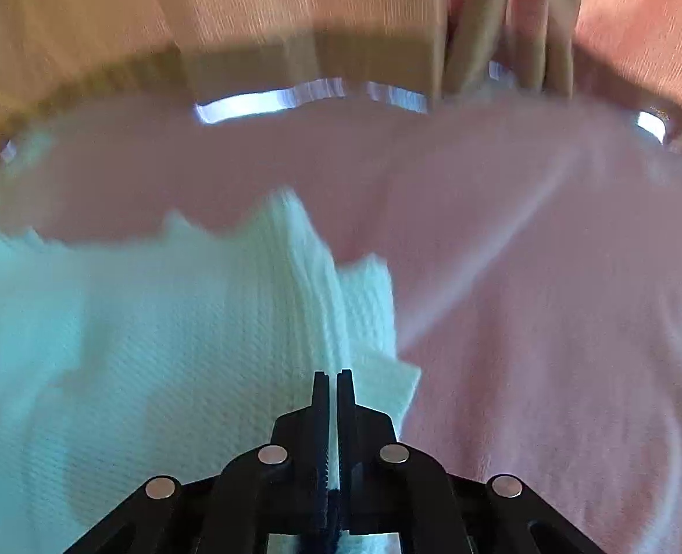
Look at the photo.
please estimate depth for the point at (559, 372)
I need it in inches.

6.9in

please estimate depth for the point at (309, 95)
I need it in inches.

13.0in

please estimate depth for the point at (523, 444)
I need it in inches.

6.2in

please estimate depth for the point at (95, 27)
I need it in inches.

10.5in

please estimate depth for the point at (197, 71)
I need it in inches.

11.7in

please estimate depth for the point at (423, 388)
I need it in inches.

7.1in

